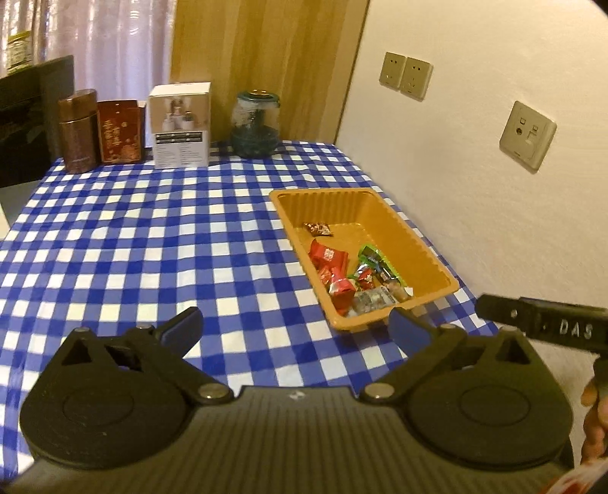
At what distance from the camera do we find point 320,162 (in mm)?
748

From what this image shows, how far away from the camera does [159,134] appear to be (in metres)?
0.554

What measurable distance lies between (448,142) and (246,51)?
20.98 inches

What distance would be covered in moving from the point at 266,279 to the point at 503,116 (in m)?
0.471

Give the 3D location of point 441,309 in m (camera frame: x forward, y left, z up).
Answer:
(0.406, -0.238, -0.112)

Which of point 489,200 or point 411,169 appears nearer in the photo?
point 489,200

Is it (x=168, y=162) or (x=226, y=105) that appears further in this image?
(x=226, y=105)

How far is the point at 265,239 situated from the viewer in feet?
1.562

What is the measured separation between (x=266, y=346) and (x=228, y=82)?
0.644 m

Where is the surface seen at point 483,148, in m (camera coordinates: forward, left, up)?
(0.393, -0.328, 0.159)

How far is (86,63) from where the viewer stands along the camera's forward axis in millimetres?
963

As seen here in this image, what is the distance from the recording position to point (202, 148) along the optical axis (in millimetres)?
606

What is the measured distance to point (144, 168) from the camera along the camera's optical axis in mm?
596

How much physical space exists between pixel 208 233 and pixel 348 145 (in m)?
0.539

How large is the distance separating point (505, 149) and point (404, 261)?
0.264 metres

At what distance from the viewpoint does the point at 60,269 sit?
0.333 metres

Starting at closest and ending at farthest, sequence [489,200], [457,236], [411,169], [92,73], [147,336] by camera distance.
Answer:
1. [147,336]
2. [489,200]
3. [457,236]
4. [411,169]
5. [92,73]

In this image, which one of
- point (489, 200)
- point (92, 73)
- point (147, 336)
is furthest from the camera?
point (92, 73)

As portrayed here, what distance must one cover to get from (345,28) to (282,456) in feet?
2.865

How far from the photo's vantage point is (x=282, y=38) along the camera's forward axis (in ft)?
1.986

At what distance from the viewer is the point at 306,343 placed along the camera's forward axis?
336mm

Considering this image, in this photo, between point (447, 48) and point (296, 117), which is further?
point (296, 117)

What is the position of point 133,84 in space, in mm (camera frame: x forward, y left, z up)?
(1173, 866, 839)
